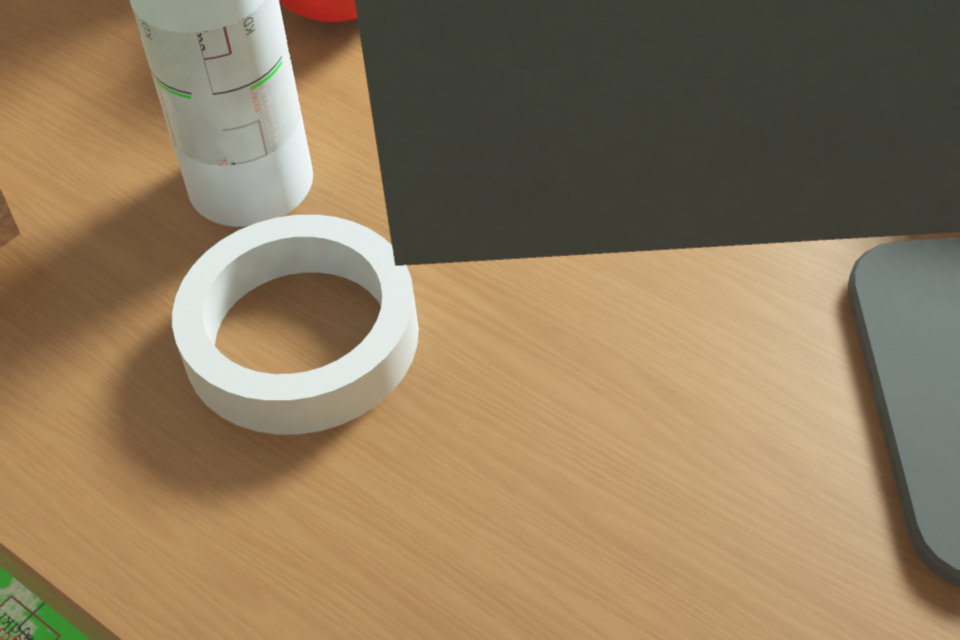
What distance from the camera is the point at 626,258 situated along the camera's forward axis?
2.124 feet

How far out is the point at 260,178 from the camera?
2.140 ft

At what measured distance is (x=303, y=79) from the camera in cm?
73.6

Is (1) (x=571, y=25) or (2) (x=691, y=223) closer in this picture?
(1) (x=571, y=25)

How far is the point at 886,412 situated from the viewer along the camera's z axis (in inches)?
22.67

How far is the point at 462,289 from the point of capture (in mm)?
641

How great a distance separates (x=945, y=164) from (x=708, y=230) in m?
0.080

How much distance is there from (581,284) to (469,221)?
0.161 metres

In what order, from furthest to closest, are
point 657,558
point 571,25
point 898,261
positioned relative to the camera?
point 898,261, point 657,558, point 571,25

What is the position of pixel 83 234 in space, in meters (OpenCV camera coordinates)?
(-0.185, -0.040, 0.676)

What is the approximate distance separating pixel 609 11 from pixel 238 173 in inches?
10.64

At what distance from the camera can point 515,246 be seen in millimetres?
497

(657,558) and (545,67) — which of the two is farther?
(657,558)

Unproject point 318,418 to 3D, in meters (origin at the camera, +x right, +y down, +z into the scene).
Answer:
(-0.066, 0.040, 0.590)

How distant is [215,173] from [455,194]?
20.5 centimetres

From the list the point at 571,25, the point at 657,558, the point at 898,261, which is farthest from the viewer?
the point at 898,261

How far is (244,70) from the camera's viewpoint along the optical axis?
1.987 ft

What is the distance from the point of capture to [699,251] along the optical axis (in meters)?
0.648

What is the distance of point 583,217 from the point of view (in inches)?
19.17

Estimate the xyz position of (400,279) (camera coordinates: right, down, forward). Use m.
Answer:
(-0.034, -0.017, 0.615)

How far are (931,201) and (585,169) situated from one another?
0.391ft

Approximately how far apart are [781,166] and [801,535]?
0.158 m

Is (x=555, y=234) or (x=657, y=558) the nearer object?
(x=555, y=234)
